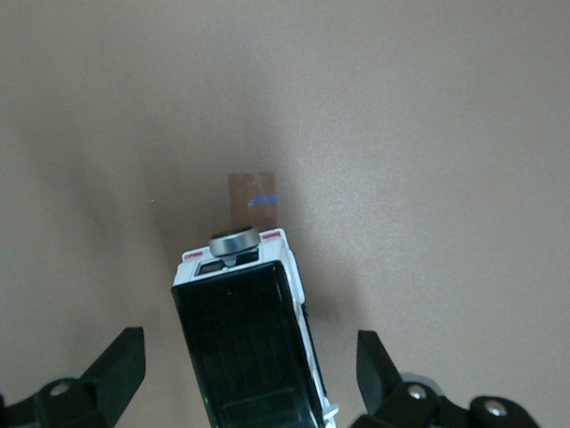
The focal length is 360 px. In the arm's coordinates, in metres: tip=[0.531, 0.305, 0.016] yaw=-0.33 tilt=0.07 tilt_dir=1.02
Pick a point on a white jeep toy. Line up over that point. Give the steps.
White jeep toy: at (252, 342)
Where the gripper would land: (254, 339)
Error right in the picture ≈ 0.000 m
Error up in the picture ≈ 0.012 m
Picture right, in the arm's axes = (cos(yaw), sin(yaw)) = (cos(-0.33), sin(-0.33)) = (0.946, -0.324)
Picture up, in the arm's axes = (-sin(yaw), cos(yaw)) = (0.324, 0.946)
Move = error right × picture right + error up × picture up = 0.000 × (0.946, -0.324) + 0.012 × (0.324, 0.946) = (0.004, 0.011) m
New position = tip + move = (0.531, 0.305) + (0.004, 0.011) = (0.535, 0.316) m
Length of the move = √(0.004² + 0.011²) = 0.012 m
Lined up already (within 0.02 m)? 0.012 < 0.02, so yes
